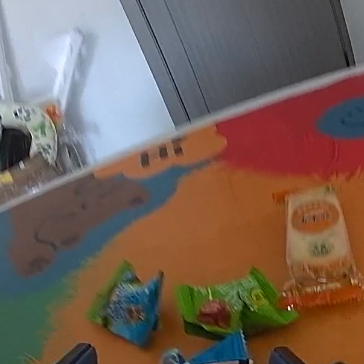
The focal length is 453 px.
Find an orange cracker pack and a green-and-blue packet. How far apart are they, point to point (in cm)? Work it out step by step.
Orange cracker pack: at (319, 241), depth ≈ 25.4 cm
Green-and-blue packet: at (130, 304), depth ≈ 27.8 cm
Offset across the image ≈ 11.8 cm
Depth offset = 27.8 - 25.4 = 2.4 cm
Distance = √(offset across the image² + depth offset²) = √(11.8² + 2.4²) = 12.0 cm
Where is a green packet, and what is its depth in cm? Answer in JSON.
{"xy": [232, 310], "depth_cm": 23.8}
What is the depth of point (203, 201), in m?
0.382
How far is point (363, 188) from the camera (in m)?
0.315
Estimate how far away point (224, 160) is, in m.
0.426
